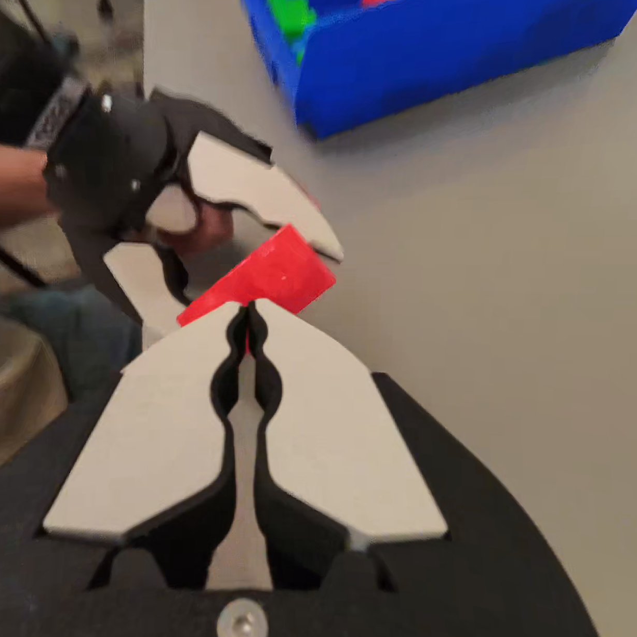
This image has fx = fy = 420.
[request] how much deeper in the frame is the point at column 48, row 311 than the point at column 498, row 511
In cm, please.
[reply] 40.7 centimeters
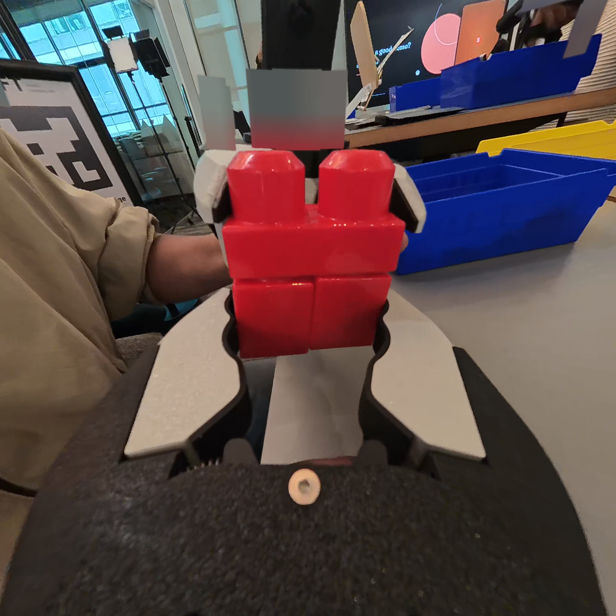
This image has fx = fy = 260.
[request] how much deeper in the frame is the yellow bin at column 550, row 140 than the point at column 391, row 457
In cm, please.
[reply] 41.0 centimeters
